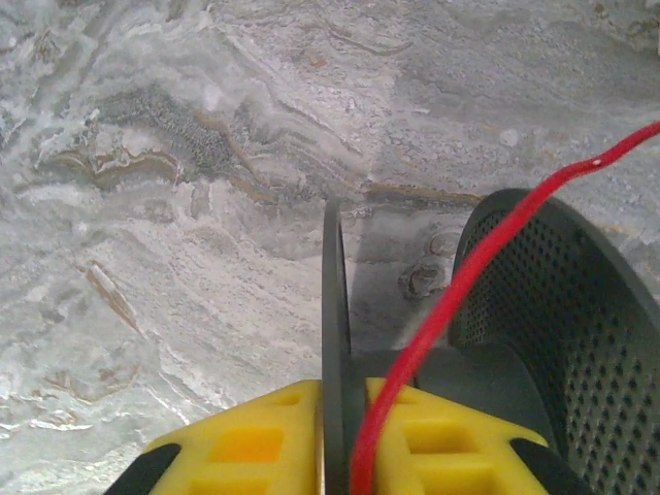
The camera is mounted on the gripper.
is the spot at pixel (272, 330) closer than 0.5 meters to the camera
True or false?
True

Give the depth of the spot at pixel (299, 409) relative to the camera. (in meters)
I'd estimate 0.074 meters.

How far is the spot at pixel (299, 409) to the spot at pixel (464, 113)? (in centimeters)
~21.2 centimeters

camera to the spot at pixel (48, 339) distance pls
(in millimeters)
Depth: 261 millimeters.

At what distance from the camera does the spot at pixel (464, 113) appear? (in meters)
Its depth is about 0.236 meters.

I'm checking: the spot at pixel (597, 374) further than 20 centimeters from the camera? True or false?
False

